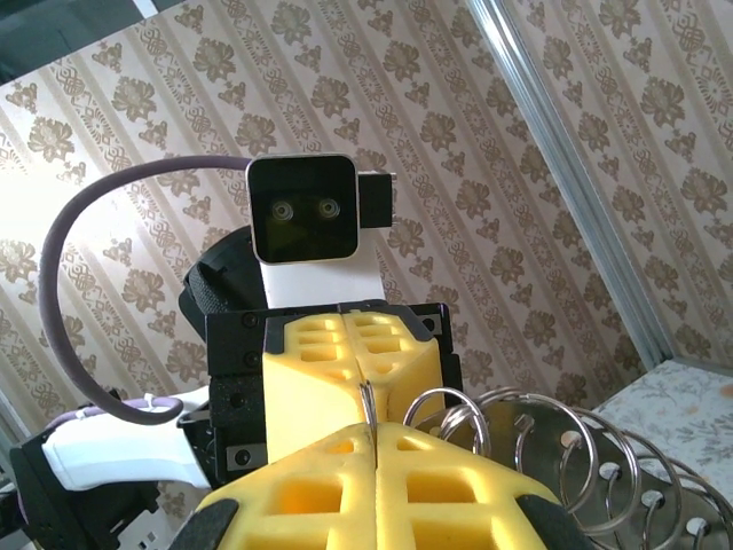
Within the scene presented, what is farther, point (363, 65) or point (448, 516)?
point (363, 65)

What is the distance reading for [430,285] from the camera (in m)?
0.80

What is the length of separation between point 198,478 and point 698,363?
2.707 ft

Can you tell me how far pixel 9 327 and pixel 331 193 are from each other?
0.76 m

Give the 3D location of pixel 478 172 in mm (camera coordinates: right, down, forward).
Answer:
(196, -184, 807)

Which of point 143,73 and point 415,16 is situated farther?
point 415,16

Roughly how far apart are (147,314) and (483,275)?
1.907ft

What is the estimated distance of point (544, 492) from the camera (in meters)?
0.06

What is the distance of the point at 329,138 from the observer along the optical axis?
76.3 cm

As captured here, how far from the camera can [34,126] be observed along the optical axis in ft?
2.25

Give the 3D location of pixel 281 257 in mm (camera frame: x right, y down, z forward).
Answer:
(-36, -7, 180)

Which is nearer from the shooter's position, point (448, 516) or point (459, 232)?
point (448, 516)

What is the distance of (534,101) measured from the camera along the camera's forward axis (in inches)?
31.00

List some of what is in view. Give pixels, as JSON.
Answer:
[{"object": "keyring", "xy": [367, 401]}]

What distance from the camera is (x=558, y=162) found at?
80.9 centimetres

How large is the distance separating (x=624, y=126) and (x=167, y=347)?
80.2 centimetres

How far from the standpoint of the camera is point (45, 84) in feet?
2.24

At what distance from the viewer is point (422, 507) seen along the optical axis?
61 mm
